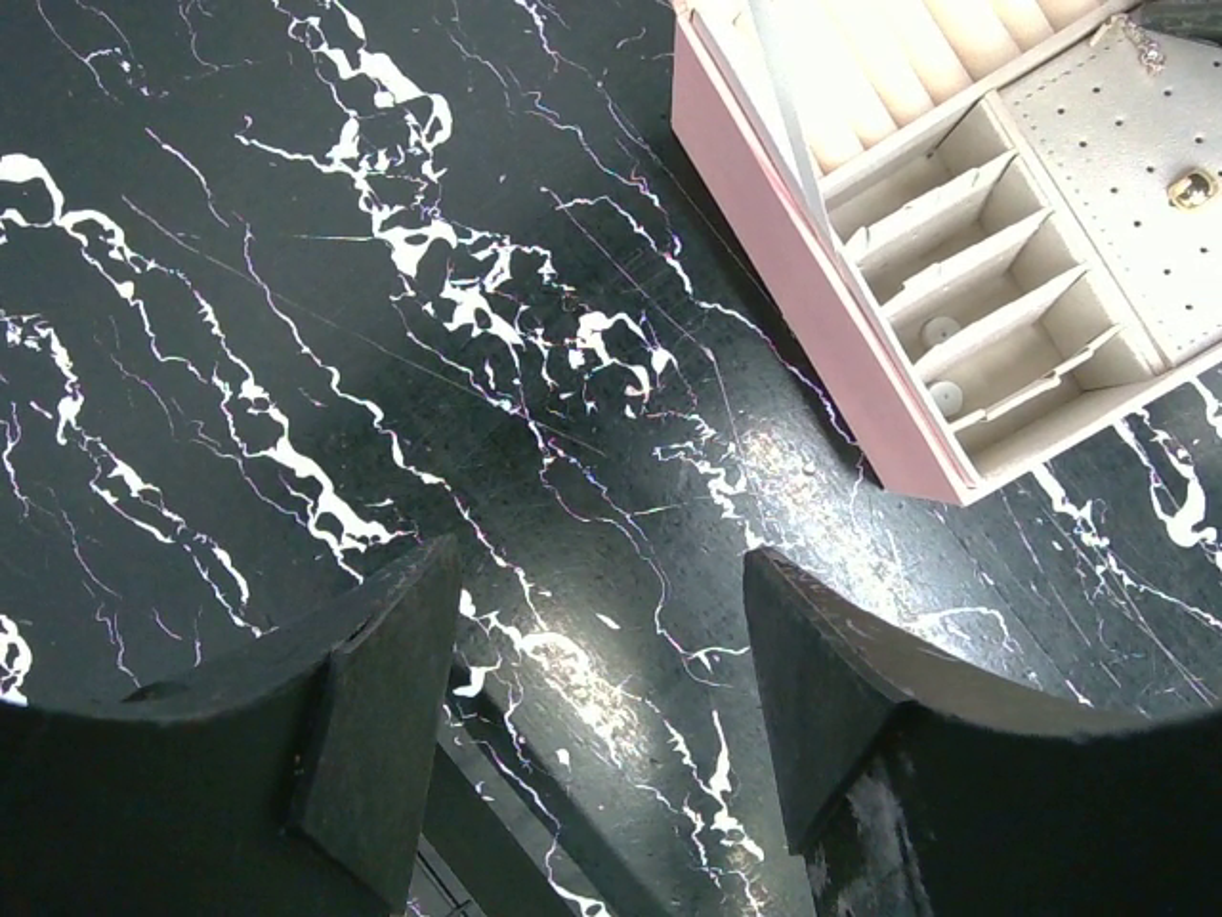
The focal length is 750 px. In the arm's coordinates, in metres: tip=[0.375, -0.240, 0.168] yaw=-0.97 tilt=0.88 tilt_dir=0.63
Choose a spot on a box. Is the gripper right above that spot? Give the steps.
Box: pixel (986, 180)
Where the gripper would land: (623, 520)
Offset right in the image ≈ 0.112 m
Offset up in the image ≈ 0.109 m
Image right, in the arm's axes = (cos(yaw), sin(yaw)) = (cos(-0.97), sin(-0.97)) = (0.565, -0.825)
Image up, in the arm's axes = (-sin(yaw), cos(yaw)) = (0.825, 0.565)
Move = offset right × image right + offset up × image up = 0.112 × (0.565, -0.825) + 0.109 × (0.825, 0.565) = (0.153, -0.031) m
Goal = tip + move = (0.375, -0.240) + (0.153, -0.031) = (0.528, -0.271) m
Distance to move = √(0.153² + (-0.031)²) = 0.156 m
Lined up (within 0.02 m)? 0.156 ≥ 0.02, so no
